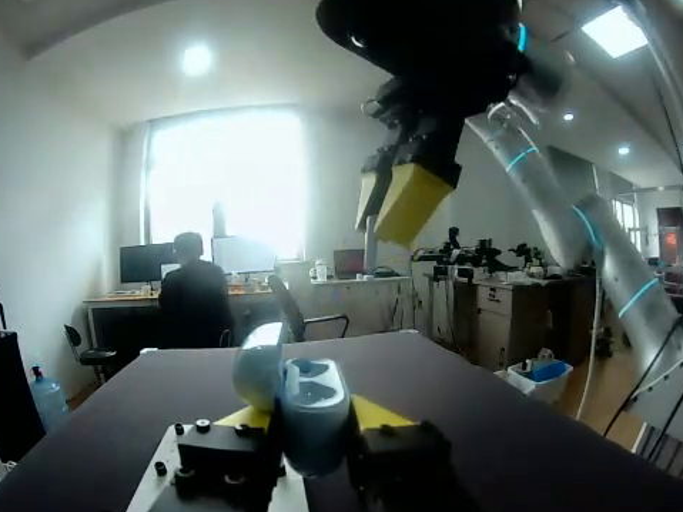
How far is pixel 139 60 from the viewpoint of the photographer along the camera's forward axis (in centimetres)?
157.6

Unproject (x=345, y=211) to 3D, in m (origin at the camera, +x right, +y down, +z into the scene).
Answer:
(0.046, -0.443, 2.987)

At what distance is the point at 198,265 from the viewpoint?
1620 mm

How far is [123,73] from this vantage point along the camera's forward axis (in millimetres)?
1637

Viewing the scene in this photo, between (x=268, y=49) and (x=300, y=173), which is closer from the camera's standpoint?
(x=268, y=49)

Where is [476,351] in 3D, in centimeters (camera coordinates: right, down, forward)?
(98.8, 65.8, 192.4)

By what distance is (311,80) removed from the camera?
2.41m

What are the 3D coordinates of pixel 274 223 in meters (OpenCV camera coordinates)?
(-0.638, -0.321, 2.829)

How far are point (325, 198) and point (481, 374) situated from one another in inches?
103.96

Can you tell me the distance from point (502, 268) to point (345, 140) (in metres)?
1.95

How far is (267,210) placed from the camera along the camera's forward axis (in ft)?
9.23

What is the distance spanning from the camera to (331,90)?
2590 mm

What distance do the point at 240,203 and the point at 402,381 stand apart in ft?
8.68

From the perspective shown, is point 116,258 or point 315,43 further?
point 116,258

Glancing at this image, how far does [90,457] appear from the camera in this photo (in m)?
0.19

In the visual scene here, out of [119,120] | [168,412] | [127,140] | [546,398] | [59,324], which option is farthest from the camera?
[127,140]

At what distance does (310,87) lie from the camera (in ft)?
8.26

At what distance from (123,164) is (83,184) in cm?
70.0

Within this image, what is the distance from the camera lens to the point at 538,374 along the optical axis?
1258 mm

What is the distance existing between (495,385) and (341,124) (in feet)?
9.87

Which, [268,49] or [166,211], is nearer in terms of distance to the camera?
[268,49]

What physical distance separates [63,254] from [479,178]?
4.18 meters

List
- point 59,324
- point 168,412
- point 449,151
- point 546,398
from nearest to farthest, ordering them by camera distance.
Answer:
point 449,151, point 168,412, point 546,398, point 59,324
